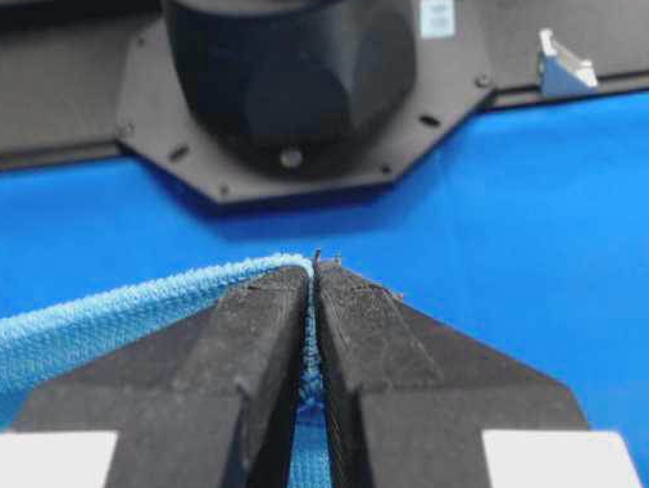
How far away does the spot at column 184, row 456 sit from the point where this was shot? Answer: 7.7 cm
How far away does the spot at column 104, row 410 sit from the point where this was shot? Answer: 8.7 cm
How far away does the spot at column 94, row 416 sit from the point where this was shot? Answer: 8.5 cm
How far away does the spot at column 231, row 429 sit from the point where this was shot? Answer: 8.3 cm
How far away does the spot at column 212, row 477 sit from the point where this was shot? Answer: 7.5 cm
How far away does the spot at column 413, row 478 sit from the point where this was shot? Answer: 7.5 cm
